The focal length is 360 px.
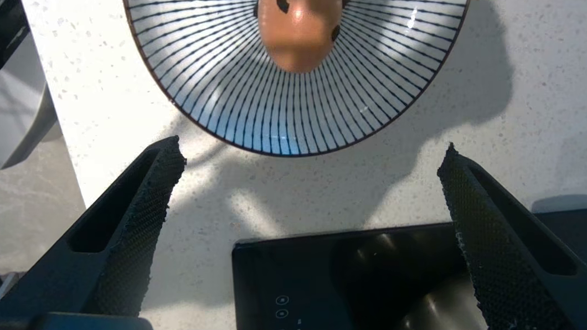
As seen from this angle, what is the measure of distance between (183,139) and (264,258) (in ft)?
0.409

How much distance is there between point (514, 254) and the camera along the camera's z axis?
3.38 inches

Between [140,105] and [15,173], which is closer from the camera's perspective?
[140,105]

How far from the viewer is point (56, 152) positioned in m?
1.002

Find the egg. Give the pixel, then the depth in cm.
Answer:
[300,19], 17.6 cm

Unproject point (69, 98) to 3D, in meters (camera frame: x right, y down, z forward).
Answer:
(-0.138, -0.041, 0.214)

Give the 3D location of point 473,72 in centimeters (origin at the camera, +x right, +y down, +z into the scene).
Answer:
(13.0, -6.7, 26.5)

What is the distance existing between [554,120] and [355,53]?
0.632 ft

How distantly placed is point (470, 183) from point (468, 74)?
188mm

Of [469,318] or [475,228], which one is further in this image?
[469,318]

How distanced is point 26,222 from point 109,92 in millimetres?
1159

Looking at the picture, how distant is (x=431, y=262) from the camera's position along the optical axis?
0.338 meters

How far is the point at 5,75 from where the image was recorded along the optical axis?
67.0 centimetres

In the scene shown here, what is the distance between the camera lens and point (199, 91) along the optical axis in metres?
0.214

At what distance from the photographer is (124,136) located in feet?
0.766

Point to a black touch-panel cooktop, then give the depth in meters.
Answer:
(364, 290), 0.340 meters

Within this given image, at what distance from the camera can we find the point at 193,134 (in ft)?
0.794

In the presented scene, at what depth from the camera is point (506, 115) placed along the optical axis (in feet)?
0.954

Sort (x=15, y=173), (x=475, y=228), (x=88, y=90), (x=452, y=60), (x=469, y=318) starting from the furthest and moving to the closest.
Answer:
1. (x=15, y=173)
2. (x=469, y=318)
3. (x=452, y=60)
4. (x=88, y=90)
5. (x=475, y=228)
